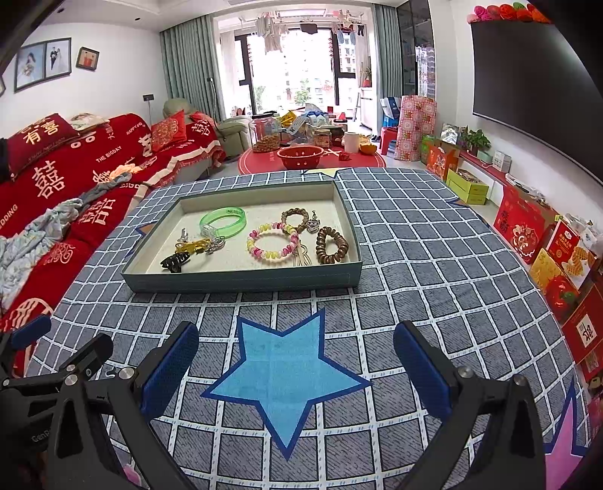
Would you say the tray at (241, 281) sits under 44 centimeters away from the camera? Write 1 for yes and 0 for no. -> 1
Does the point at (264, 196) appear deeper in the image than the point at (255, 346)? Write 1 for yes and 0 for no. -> 1
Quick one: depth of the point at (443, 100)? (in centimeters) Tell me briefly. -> Roughly 170.8 centimeters.
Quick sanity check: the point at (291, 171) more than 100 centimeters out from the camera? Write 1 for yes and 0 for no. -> 0
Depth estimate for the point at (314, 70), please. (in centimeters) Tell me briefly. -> It's 343.5 centimeters away.
